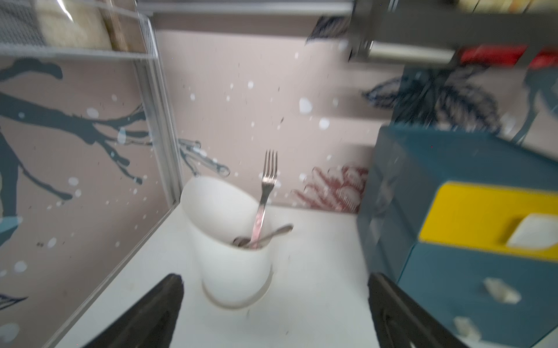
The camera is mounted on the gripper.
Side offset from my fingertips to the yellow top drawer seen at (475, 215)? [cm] Maybe 20.1 cm right.
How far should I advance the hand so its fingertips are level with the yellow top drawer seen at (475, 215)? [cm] Around 9.3 cm forward.
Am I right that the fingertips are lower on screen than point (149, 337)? No.
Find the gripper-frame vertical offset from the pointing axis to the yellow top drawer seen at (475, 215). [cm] You'd move 3.9 cm down.
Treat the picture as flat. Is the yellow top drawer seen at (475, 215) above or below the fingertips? The yellow top drawer seen at (475, 215) appears above the fingertips in the picture.
